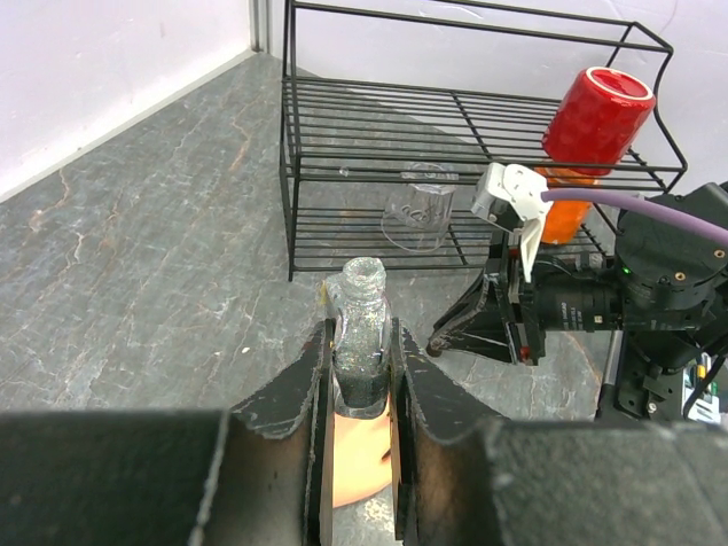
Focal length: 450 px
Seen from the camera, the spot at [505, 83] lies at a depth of 70 centimetres.
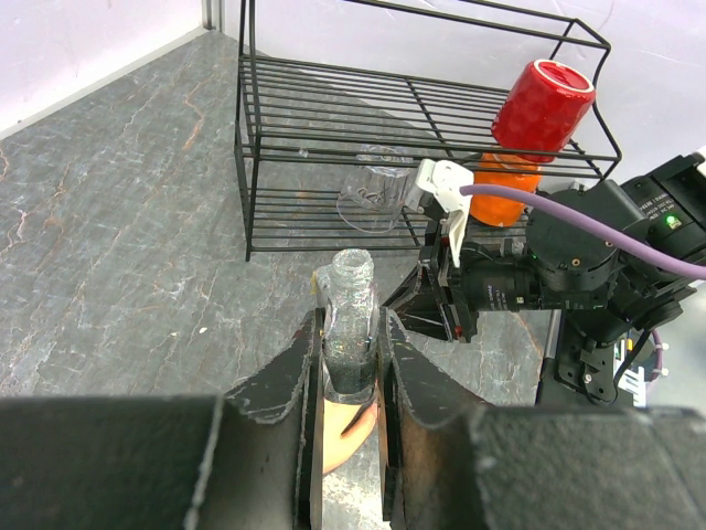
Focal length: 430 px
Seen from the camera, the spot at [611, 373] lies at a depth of 52 centimetres.
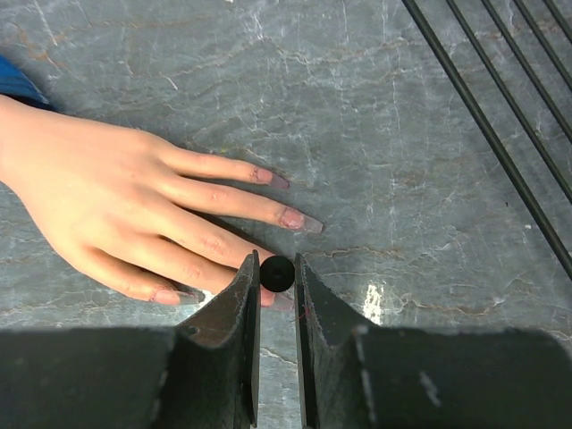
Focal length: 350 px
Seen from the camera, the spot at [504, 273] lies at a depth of 18 centimetres.
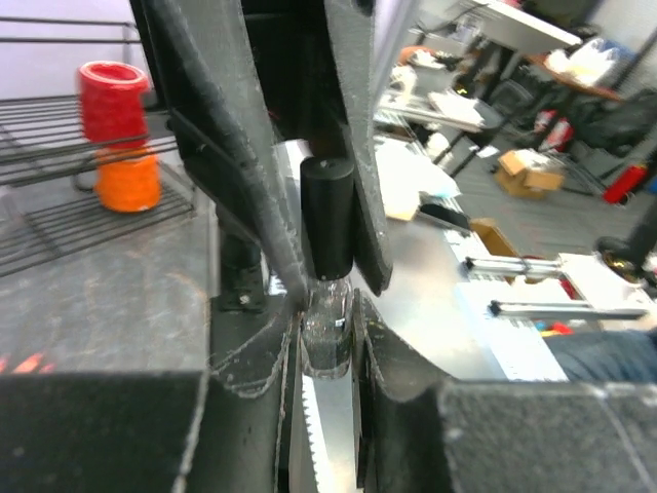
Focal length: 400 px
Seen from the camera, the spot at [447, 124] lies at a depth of 138 centimetres.
